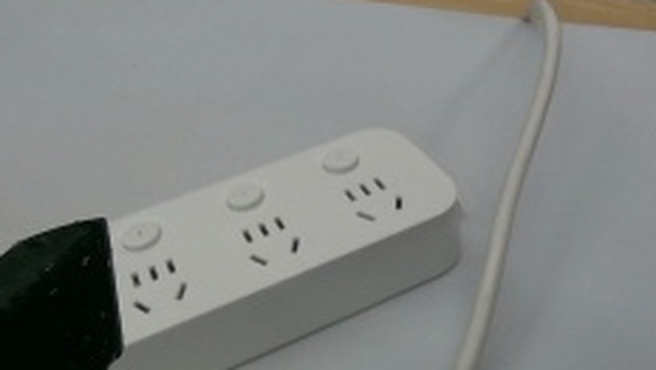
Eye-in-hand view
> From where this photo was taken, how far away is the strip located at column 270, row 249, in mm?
Close to 219 millimetres.
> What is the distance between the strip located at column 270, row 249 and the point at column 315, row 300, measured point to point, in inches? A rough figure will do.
Just about 1 inch.
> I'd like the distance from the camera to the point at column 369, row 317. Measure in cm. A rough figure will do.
23 centimetres from the camera.
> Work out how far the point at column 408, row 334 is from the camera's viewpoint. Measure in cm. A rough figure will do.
22 centimetres.
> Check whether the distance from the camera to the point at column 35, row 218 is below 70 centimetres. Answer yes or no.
Yes
